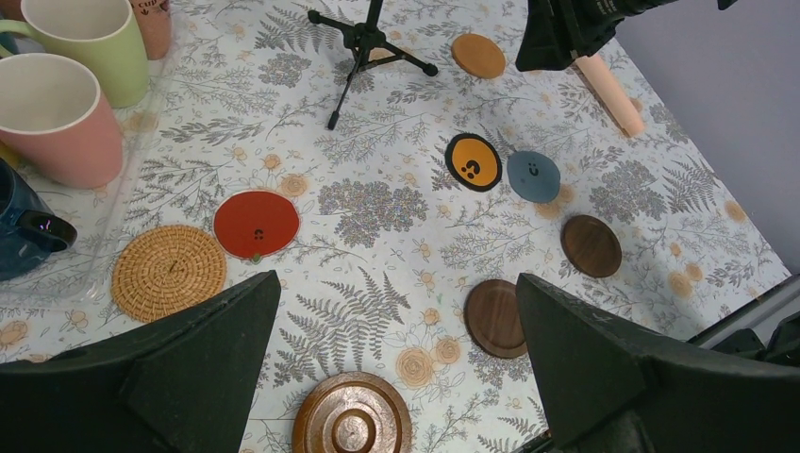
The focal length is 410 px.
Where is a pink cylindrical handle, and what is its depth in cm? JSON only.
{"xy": [592, 66], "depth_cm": 67.4}
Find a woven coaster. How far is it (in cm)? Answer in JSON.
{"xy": [171, 269], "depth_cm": 38.6}
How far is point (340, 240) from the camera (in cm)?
45.0
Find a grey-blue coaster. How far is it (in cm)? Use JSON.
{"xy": [534, 175], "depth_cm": 57.0}
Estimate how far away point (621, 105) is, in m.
0.653
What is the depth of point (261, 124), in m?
0.485
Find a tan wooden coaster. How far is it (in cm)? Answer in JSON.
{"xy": [478, 57], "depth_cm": 64.1}
